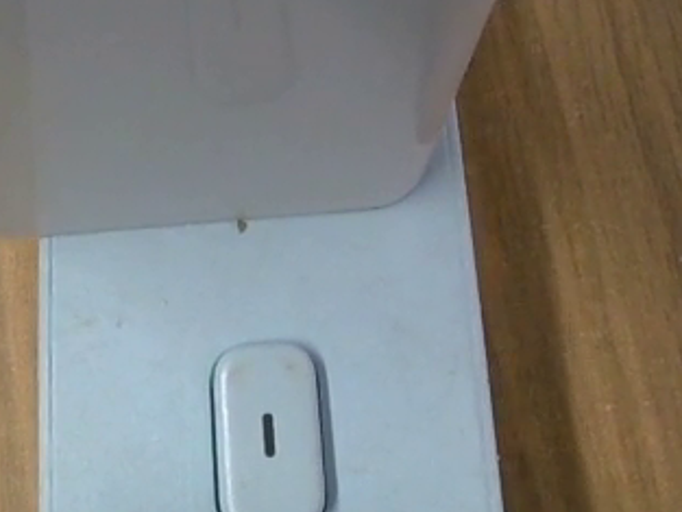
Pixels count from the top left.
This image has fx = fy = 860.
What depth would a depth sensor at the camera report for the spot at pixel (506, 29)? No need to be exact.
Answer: Estimated at 5 in.
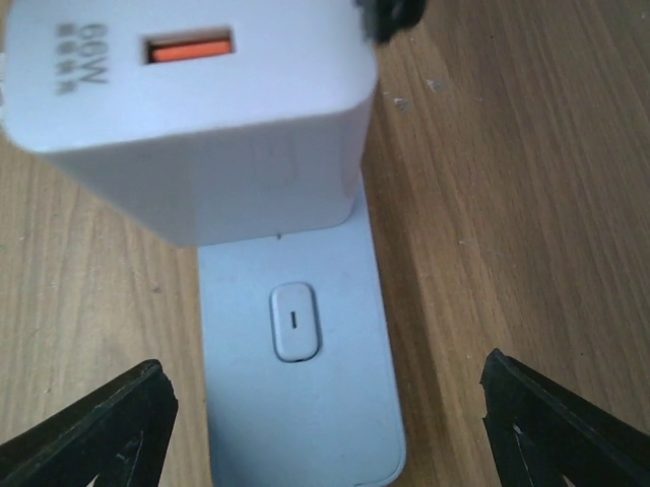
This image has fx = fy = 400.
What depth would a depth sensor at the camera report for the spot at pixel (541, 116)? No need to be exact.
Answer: Estimated at 6 in.
